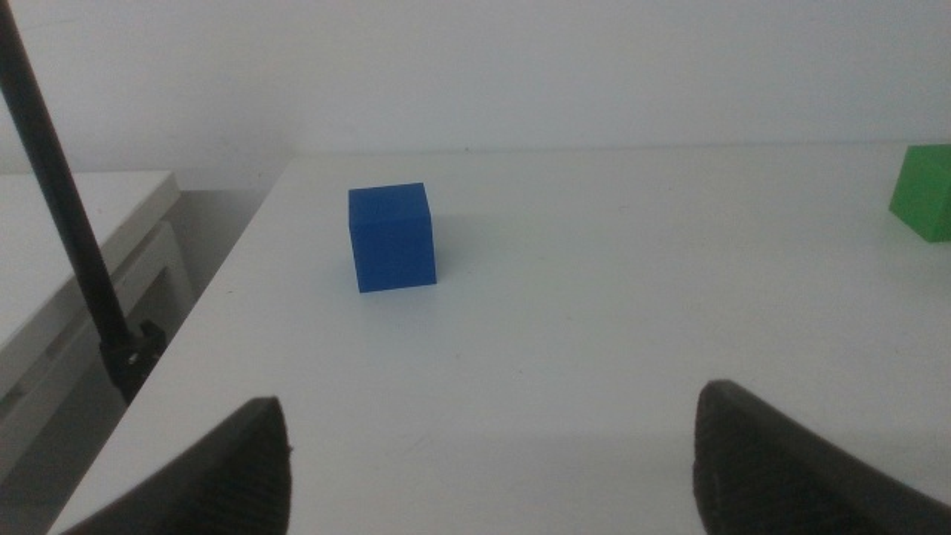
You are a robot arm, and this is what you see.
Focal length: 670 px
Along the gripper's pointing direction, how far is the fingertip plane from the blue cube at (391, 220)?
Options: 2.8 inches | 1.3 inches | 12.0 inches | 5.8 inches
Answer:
12.0 inches
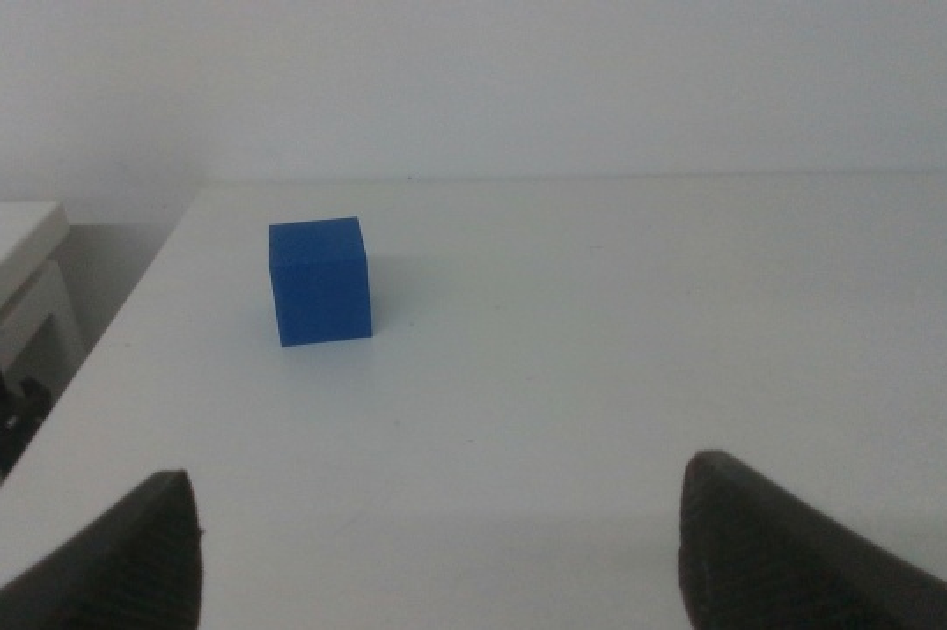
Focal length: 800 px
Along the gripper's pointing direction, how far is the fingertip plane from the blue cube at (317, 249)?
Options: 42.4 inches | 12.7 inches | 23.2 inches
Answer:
12.7 inches
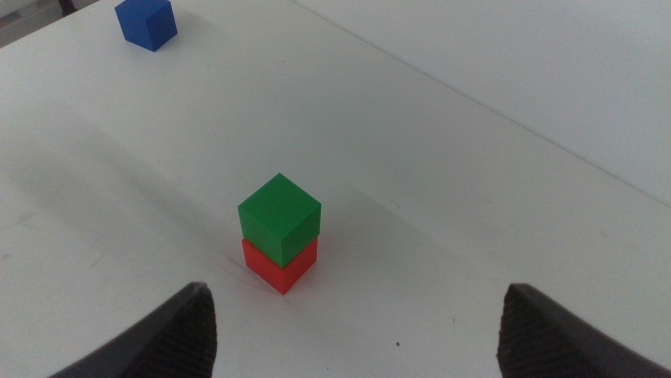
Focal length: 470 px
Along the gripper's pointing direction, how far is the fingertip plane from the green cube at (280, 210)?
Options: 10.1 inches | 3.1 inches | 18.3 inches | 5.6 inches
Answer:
10.1 inches
